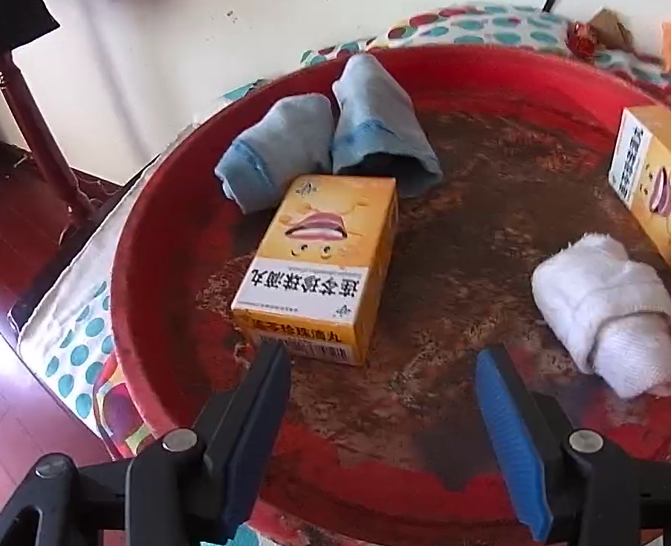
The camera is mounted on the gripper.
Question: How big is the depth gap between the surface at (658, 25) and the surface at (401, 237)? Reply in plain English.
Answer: 8.6 centimetres more distance.

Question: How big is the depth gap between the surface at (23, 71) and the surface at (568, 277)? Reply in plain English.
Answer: 96.1 centimetres more distance.

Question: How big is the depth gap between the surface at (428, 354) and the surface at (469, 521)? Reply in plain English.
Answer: 4.8 centimetres more distance.

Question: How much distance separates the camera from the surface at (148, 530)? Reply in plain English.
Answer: The surface at (148, 530) sits about 5.8 centimetres away.

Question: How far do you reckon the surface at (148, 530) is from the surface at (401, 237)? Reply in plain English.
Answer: They're about 19.2 centimetres apart.

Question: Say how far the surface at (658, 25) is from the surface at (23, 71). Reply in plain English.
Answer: 161.5 centimetres

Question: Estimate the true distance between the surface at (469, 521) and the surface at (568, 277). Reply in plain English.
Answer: About 9.7 centimetres apart.

